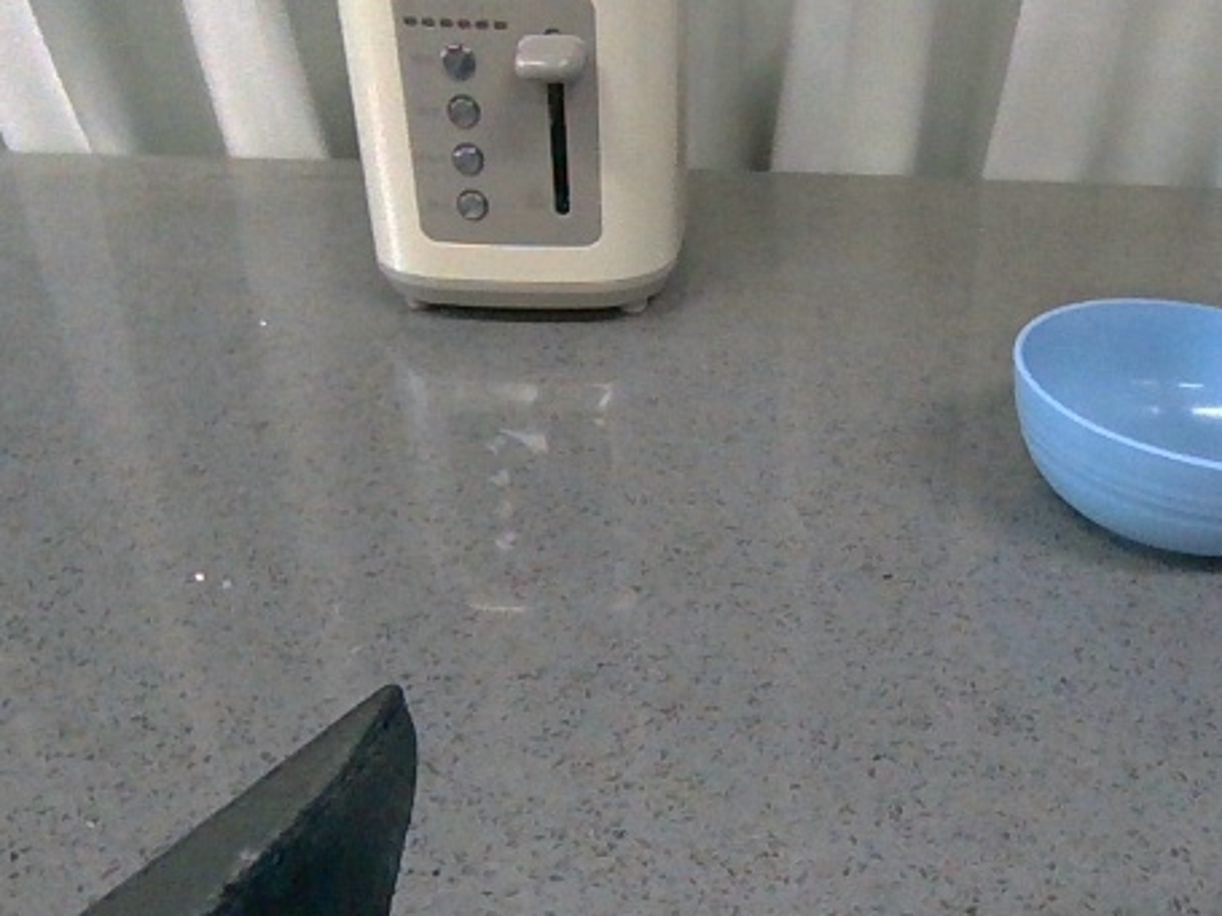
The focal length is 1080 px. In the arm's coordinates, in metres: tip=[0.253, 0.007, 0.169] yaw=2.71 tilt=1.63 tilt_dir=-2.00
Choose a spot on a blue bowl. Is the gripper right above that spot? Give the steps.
Blue bowl: pixel (1201, 431)
Spot straight below the gripper: below the image
Offset right in the image ≈ 0.174 m
Offset up in the image ≈ 0.309 m
Image right, in the arm's axes = (cos(yaw), sin(yaw)) = (cos(2.71), sin(2.71)) = (-0.908, 0.418)
Image up, in the arm's axes = (-sin(yaw), cos(yaw)) = (-0.418, -0.908)
Move = offset right · image right + offset up · image up = 0.174 · (-0.908, 0.418) + 0.309 · (-0.418, -0.908) = (-0.287, -0.208) m
New position = tip + move = (0.253, 0.007) + (-0.287, -0.208) = (-0.034, -0.201) m
Length of the move = √((-0.287)² + (-0.208)²) = 0.354 m
Lined up (within 0.02 m)? 0.354 ≥ 0.02, so no
